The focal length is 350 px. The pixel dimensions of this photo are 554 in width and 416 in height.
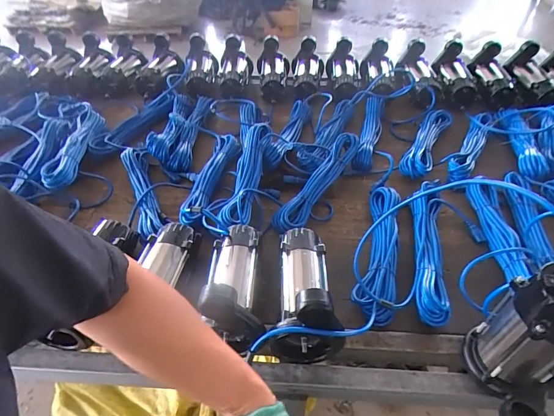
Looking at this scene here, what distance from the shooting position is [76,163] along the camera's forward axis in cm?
87.2

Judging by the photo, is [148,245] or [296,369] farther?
[148,245]

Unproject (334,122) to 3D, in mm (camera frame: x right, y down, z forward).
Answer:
(174, -261, 1080)

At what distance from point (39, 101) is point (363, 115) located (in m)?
1.02

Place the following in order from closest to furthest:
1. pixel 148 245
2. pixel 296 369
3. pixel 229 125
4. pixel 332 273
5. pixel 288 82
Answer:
pixel 296 369, pixel 148 245, pixel 332 273, pixel 229 125, pixel 288 82

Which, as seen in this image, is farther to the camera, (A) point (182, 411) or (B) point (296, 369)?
(A) point (182, 411)

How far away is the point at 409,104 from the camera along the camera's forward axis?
114.1 centimetres

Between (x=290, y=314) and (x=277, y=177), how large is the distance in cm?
43.2

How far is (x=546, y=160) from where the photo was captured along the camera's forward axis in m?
0.89

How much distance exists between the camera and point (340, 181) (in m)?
0.93

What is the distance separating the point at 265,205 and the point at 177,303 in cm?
45.6

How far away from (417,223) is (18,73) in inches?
54.31

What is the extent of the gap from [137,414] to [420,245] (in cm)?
106.3

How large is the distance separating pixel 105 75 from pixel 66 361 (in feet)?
3.25

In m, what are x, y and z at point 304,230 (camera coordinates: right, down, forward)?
(0.054, 0.045, 0.694)

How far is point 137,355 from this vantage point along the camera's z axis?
40.2cm

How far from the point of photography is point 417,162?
0.90m

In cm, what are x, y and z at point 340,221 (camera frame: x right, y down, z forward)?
(14.9, 3.1, 83.6)

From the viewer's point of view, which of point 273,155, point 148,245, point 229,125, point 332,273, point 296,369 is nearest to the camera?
point 296,369

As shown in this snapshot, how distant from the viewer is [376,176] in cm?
94.3

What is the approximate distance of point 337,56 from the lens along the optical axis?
119.1 cm

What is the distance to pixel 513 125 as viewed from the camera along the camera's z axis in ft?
3.32

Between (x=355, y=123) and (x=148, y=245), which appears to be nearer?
(x=148, y=245)
